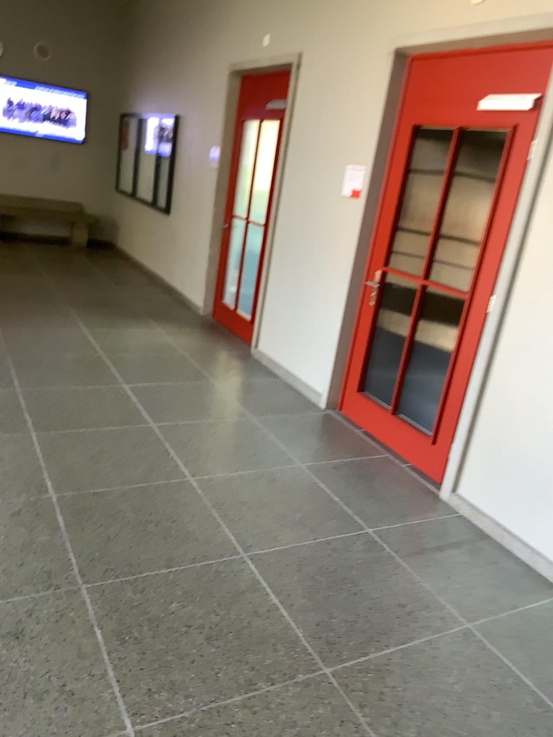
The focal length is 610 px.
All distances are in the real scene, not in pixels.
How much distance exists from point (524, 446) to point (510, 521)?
390mm

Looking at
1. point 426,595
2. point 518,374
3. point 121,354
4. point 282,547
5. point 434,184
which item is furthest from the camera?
point 121,354

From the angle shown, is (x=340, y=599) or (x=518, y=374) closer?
(x=340, y=599)

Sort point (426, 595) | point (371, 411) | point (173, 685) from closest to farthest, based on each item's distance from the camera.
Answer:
1. point (173, 685)
2. point (426, 595)
3. point (371, 411)

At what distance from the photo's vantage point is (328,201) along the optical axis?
4496mm

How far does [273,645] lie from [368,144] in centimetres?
310

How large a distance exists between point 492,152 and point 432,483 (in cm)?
194

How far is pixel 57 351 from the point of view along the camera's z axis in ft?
15.1

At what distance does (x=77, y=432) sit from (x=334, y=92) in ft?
9.67

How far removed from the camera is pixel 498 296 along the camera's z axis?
3.13 metres

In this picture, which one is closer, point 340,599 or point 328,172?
point 340,599

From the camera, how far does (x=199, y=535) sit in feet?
8.92

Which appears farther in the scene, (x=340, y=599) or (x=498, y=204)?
(x=498, y=204)

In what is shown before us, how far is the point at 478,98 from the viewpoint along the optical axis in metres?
3.31

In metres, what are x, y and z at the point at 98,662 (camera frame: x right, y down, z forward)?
(-0.57, 0.98, 1.98)

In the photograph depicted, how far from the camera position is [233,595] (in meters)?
2.38

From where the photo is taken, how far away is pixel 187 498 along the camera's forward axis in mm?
2994

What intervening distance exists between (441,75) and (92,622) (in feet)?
11.0

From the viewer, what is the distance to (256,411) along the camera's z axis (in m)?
4.15

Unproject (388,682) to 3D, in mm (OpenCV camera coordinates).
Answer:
(386, 1097, 2086)

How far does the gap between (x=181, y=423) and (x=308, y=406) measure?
3.41 feet

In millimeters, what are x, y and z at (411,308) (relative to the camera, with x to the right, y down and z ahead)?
(839, -322, 3766)

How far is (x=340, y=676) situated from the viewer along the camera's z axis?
81.9 inches
